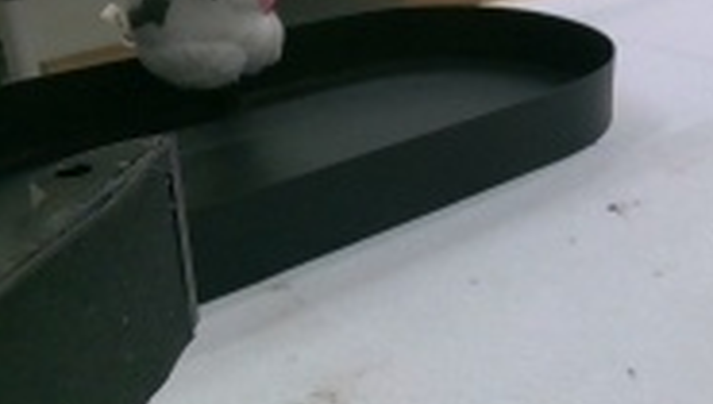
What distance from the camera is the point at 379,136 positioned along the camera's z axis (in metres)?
0.36

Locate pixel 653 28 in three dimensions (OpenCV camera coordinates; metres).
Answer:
(0.197, -0.115, 0.523)

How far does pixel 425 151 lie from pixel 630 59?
235 millimetres

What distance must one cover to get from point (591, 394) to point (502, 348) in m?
0.03

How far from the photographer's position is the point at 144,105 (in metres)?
0.38

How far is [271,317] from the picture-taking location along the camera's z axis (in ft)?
0.79

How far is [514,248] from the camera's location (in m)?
0.26

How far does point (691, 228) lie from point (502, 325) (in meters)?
0.09

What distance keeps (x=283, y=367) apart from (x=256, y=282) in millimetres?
45

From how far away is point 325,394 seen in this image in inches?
8.25

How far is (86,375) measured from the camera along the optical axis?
75 millimetres

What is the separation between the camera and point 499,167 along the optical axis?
0.30 meters

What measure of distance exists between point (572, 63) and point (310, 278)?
20.5cm

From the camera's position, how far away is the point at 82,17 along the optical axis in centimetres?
208.6

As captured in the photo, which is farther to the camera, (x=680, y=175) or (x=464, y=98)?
(x=464, y=98)

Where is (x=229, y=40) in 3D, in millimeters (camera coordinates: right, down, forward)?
(-52, -69, 364)

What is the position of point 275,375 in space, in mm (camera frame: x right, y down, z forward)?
(-18, 42, 216)

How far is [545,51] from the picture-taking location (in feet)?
1.35

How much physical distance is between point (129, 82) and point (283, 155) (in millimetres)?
81
